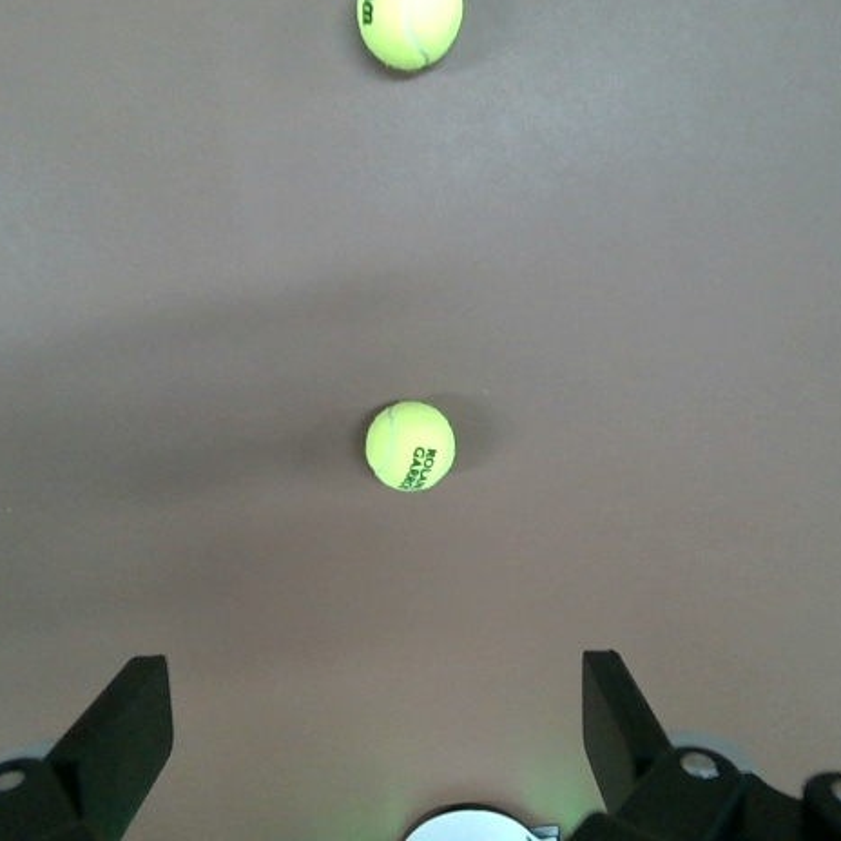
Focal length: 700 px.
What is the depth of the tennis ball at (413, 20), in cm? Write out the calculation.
True size ≈ 6.6 cm
Edge pixels: (357, 20), (461, 20)
Size in pixels = 461 - 357 = 104 px
Depth = focal length · true size / size in pixels = 700 · 6.6 / 104 = 44.4 cm
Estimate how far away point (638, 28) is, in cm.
48.5
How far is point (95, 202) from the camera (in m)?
0.516
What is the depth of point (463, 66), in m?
0.492
